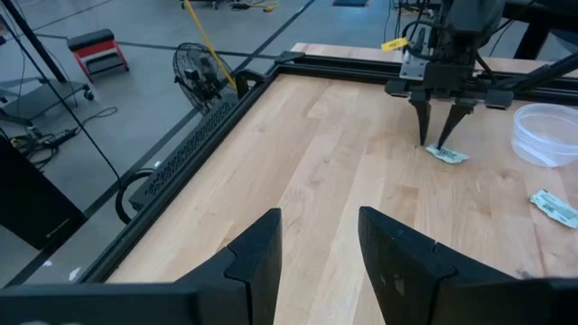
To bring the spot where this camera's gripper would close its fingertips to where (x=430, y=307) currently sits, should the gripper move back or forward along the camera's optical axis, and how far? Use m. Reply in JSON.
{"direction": "back", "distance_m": 0.048}

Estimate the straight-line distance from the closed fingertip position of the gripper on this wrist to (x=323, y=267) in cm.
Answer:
26.6

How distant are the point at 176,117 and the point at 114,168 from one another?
0.60 m

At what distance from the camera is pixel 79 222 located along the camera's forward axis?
1575mm

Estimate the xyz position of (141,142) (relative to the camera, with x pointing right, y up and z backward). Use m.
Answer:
(-1.068, 0.169, -2.072)

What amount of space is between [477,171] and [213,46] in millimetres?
3299

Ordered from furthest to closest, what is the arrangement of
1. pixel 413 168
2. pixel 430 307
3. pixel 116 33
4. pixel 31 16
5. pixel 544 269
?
pixel 31 16 → pixel 116 33 → pixel 413 168 → pixel 544 269 → pixel 430 307

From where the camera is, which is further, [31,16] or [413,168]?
[31,16]

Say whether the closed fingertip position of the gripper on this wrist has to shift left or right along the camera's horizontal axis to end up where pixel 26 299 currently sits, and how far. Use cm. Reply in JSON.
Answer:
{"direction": "left", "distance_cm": 4.2}

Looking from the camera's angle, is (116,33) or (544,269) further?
(116,33)

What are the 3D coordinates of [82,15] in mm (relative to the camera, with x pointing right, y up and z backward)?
(-3212, 2310, -4450)

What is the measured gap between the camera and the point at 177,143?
2.02 meters

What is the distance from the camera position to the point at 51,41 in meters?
3.75

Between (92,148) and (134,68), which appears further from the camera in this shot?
(134,68)

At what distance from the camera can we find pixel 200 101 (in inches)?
72.31

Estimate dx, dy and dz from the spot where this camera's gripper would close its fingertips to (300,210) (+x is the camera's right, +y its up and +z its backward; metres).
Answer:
(0.002, -0.045, -0.308)

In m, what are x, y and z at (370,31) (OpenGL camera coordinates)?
(0.857, 1.456, -3.143)

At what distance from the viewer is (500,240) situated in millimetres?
358

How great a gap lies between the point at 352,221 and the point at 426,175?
0.14 metres

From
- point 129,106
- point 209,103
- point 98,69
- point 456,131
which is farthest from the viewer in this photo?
point 98,69

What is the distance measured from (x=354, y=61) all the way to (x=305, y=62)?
12.0 cm

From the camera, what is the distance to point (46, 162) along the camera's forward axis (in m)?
2.01

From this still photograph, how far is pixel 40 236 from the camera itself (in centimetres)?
143.7

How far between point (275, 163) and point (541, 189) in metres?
0.39

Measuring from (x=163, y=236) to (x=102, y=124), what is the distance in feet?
7.69

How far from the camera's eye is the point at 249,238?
0.08 metres

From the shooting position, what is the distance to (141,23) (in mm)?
4002
